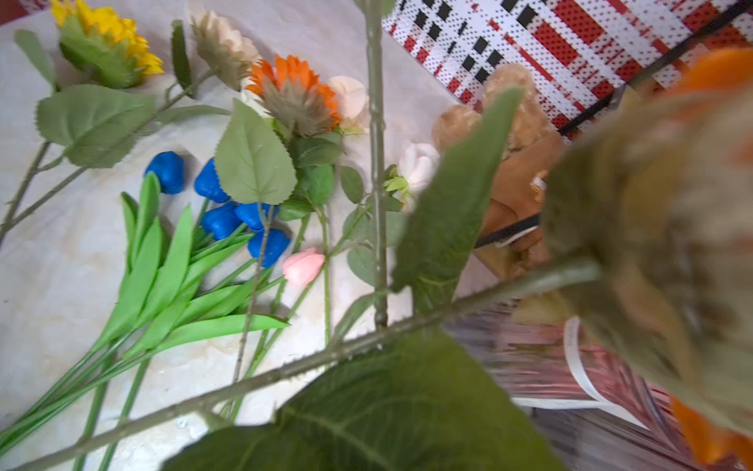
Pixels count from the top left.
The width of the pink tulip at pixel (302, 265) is 34 mm.
